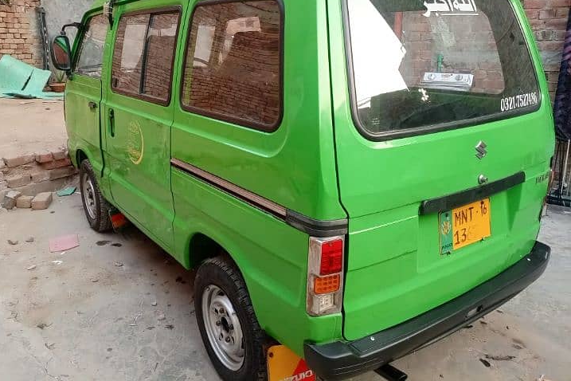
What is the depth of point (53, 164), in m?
5.22
